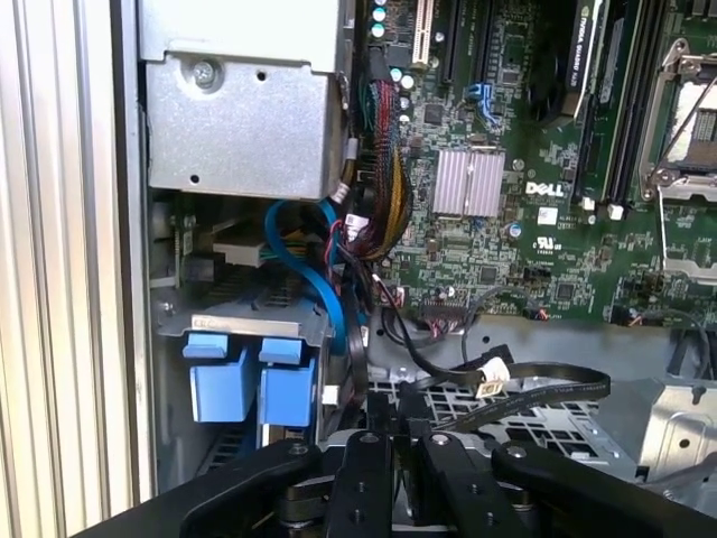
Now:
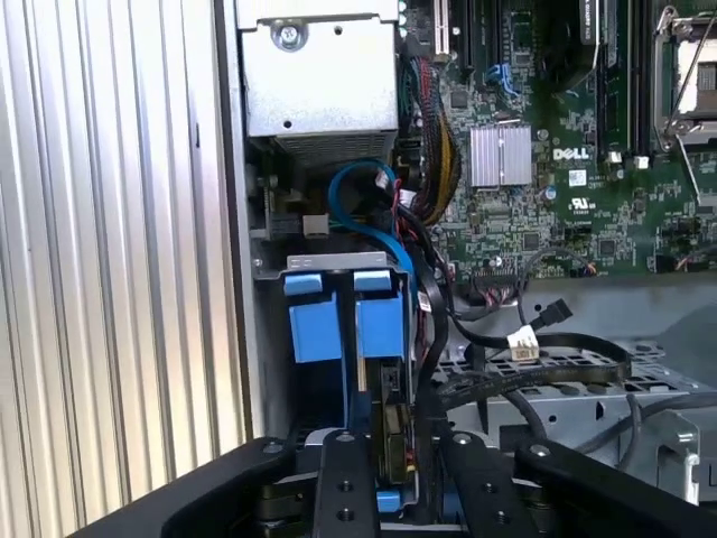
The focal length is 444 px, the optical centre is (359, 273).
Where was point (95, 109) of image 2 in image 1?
[28, 66]
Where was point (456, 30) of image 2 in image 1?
[440, 36]
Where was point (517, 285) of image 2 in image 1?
[466, 318]
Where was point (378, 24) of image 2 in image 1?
[308, 74]
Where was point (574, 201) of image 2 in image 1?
[539, 239]
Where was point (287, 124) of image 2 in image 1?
[194, 179]
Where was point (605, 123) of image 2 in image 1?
[586, 163]
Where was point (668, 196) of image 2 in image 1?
[637, 247]
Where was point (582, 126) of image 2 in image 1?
[562, 160]
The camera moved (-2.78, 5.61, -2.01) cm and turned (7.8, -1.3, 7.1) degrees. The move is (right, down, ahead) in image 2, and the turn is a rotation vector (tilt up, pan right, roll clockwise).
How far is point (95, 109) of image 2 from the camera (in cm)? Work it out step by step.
In image 1: (28, 66)
Lens distortion: small
Without the rotation = (28, 66) rotated by (-7.8, 1.3, -7.1) degrees = (40, 177)
Parallax in y = 177 − 109 = 68 px
Pixels from centre = 177 − 273 = -96 px
Depth = (focal length × move down − pixels from centre × move ahead) ÷ parallax = (444 × 5.61 − (-96) × (-2.01)) ÷ 68 = (2490.84 − 192.96) ÷ 68 = 2297.88 ÷ 68 = 33.8 cm
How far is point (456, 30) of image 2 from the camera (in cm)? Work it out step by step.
In image 1: (440, 36)
Lens distortion: small
Without the rotation = (440, 36) rotated by (-7.8, 1.3, -7.1) degrees = (421, 100)
Parallax in y = 100 − 30 = 70 px
Pixels from centre = 100 − 273 = -173 px
Depth = (focal length × move down − pixels from centre × move ahead) ÷ parallax = (444 × 5.61 − (-173) × (-2.01)) ÷ 70 = (2490.84 − 347.73) ÷ 70 = 2143.11 ÷ 70 = 30.6 cm
